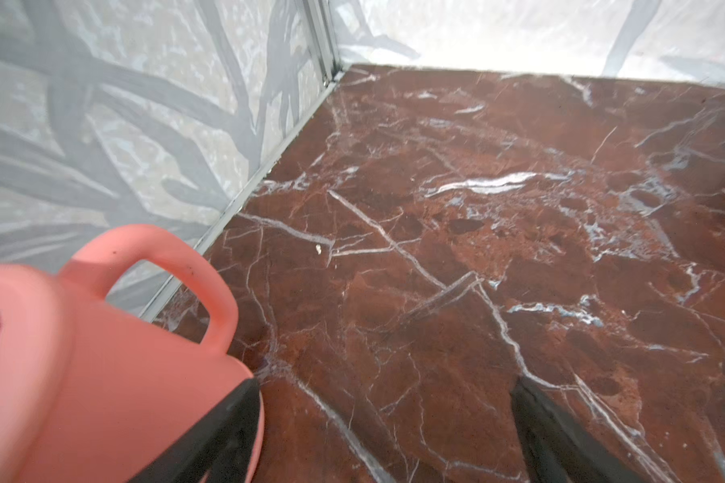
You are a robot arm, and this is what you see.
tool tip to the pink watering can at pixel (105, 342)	89 millimetres.
